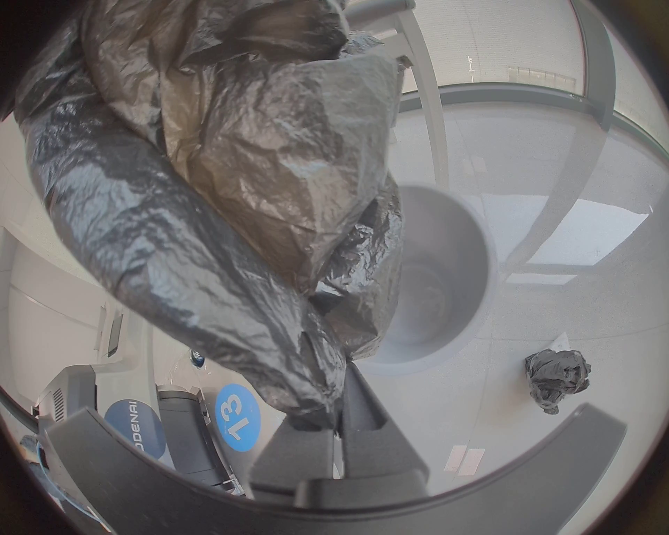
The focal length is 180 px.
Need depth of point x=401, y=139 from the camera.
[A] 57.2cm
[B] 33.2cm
A

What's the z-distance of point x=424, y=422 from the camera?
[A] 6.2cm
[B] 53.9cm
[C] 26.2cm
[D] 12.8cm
C

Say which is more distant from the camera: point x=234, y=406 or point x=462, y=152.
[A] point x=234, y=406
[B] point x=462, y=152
B

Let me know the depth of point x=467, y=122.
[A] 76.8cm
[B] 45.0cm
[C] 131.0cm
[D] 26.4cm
B

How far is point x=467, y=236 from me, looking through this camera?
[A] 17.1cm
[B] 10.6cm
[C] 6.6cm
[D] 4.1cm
A

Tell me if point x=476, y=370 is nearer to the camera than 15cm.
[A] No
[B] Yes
A

